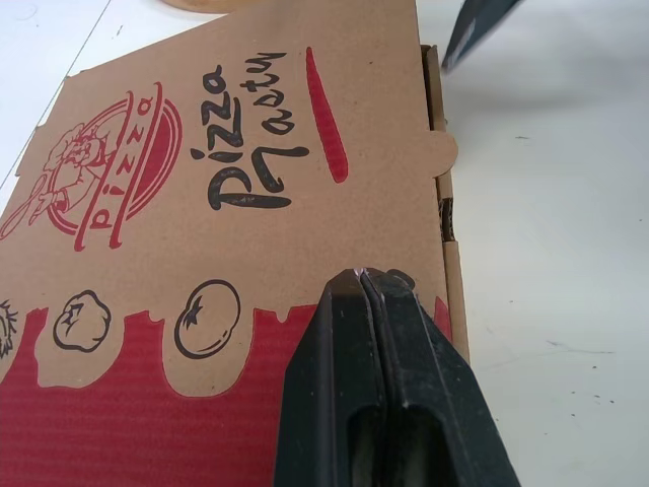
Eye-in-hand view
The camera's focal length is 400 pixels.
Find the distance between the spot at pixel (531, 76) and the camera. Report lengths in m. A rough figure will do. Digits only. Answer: 0.18
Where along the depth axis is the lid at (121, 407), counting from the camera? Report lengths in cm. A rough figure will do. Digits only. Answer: 11
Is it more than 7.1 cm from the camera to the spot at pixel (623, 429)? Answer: Yes
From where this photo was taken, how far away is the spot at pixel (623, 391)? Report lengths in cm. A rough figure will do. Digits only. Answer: 13
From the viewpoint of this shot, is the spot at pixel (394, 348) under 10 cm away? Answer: Yes
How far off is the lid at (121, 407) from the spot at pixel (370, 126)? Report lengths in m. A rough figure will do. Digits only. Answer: 0.11
